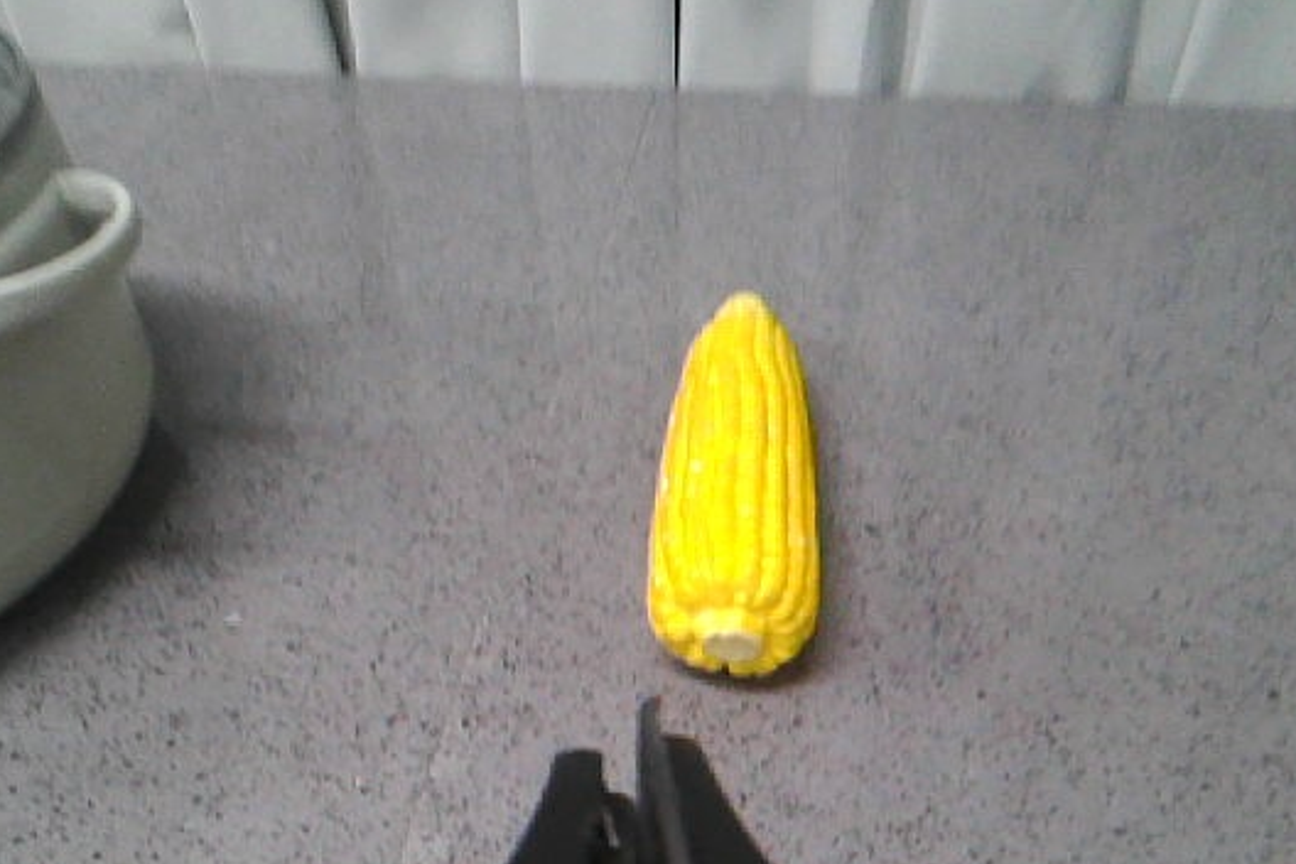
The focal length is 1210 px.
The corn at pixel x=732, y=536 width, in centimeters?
around 4.8 cm
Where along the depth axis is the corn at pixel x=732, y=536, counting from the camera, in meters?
around 0.351 m
